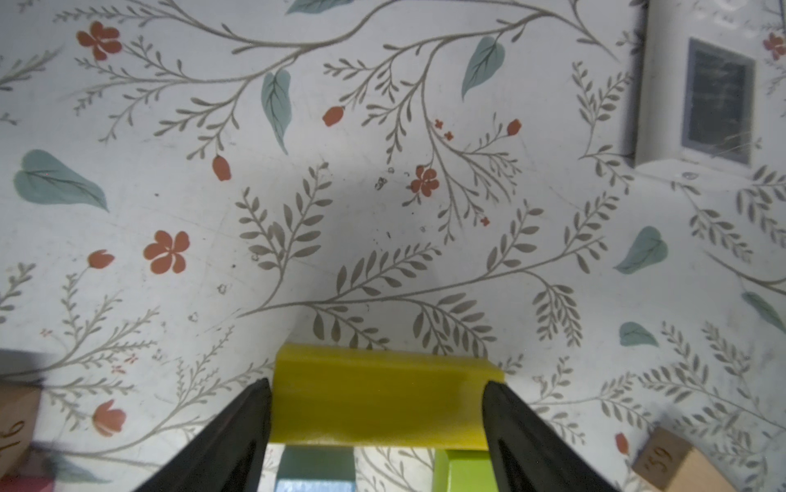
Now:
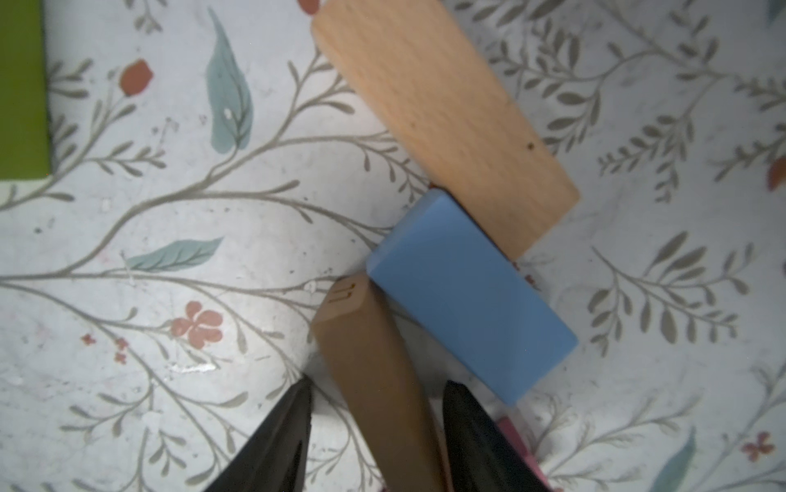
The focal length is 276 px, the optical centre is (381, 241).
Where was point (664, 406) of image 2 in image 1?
out of view
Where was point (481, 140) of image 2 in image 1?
out of view
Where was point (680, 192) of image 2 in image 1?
out of view
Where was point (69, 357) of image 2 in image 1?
out of view
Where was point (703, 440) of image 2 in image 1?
out of view
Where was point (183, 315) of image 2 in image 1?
out of view
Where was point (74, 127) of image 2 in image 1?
out of view
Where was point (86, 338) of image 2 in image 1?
out of view
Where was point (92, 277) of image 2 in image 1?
out of view
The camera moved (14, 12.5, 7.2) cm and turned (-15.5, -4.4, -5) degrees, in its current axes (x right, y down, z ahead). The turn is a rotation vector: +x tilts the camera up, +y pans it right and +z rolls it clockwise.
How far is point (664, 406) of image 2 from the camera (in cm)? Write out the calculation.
In image 1: out of view, so can't triangulate
Depth by eye: about 10.8 cm
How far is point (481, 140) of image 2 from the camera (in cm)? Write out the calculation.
In image 1: out of view, so can't triangulate
Depth by eye: about 7.0 cm
